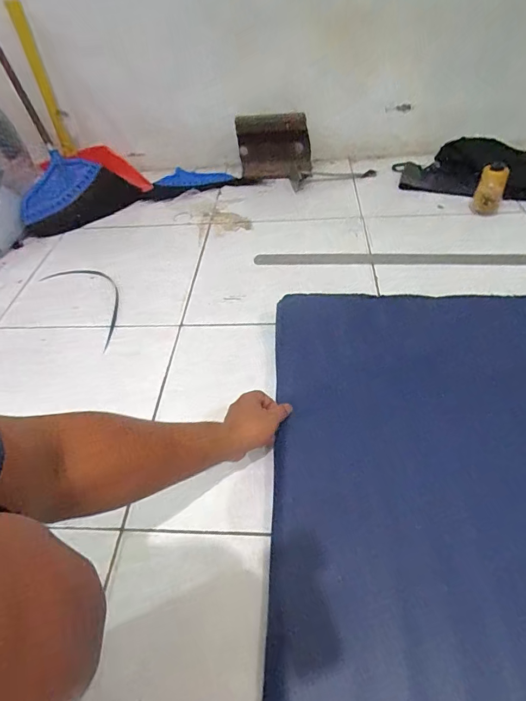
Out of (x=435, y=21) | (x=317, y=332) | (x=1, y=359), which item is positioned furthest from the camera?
(x=435, y=21)

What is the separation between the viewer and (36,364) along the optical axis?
0.792 meters

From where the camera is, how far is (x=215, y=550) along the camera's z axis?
0.520 meters

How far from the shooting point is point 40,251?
108.4 cm

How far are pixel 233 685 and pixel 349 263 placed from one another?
773 millimetres

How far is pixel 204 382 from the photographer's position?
736 millimetres

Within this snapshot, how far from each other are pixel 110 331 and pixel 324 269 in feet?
1.564

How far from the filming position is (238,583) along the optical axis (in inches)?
19.21

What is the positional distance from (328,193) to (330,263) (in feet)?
1.157

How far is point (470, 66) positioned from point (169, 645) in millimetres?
1540

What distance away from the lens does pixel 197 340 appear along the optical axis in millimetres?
802

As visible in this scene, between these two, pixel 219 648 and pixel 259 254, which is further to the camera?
pixel 259 254

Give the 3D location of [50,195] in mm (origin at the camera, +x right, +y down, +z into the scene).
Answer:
(-570, -416, 1098)

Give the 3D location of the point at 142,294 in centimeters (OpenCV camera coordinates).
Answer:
(-27.1, -12.7, 92.3)

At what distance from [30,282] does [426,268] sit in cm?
91.6

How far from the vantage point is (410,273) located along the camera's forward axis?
2.967 ft

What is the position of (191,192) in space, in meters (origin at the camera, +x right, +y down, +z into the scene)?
(-0.220, -0.487, 1.264)

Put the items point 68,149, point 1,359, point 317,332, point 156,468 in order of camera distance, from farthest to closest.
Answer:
point 68,149 > point 1,359 > point 317,332 > point 156,468

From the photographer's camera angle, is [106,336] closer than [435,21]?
Yes

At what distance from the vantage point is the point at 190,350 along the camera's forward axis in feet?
2.578

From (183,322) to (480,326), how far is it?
21.84 inches

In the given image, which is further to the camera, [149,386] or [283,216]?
[283,216]

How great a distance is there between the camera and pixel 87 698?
427 millimetres
